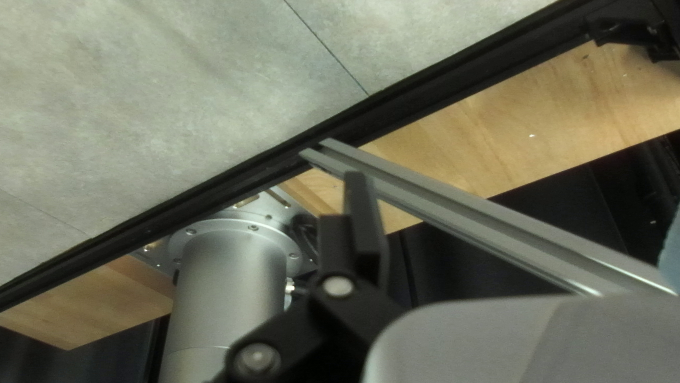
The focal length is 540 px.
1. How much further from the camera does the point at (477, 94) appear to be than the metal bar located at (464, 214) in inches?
3.1 inches
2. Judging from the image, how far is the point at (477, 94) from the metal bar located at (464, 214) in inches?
4.4 inches
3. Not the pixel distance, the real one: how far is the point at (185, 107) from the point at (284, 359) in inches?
11.4 inches
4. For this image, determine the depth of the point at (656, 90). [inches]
13.8 inches
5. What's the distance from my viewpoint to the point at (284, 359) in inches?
4.0 inches
